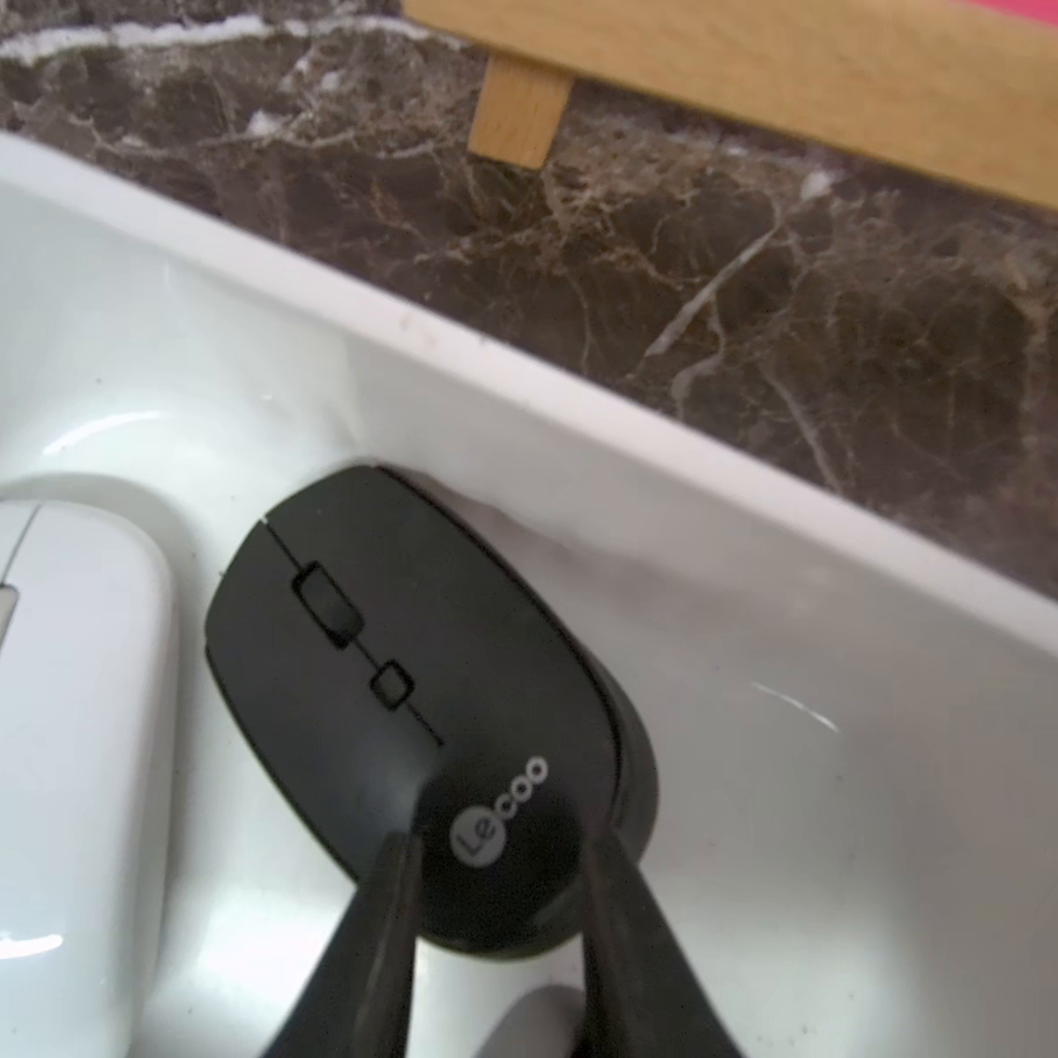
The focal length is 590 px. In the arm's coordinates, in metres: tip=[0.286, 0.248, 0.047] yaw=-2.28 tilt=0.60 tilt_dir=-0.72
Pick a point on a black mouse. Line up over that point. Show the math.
Black mouse: at (423, 707)
Where the gripper would land: (493, 869)
Error right in the picture ≈ -0.012 m
Error up in the picture ≈ 0.022 m
Picture right, in the arm's axes = (cos(yaw), sin(yaw)) = (cos(-2.28), sin(-2.28)) = (-0.651, -0.759)
Picture up, in the arm's axes = (-sin(yaw), cos(yaw)) = (0.759, -0.651)
Move = error right · picture right + error up · picture up = -0.012 · (-0.651, -0.759) + 0.022 · (0.759, -0.651) = (0.025, -0.005) m
New position = tip + move = (0.286, 0.248) + (0.025, -0.005) = (0.311, 0.243) m
Length of the move = √(0.025² + (-0.005)²) = 0.025 m
Lined up before moving (within 0.02 m)? 0.025 ≥ 0.02, so no
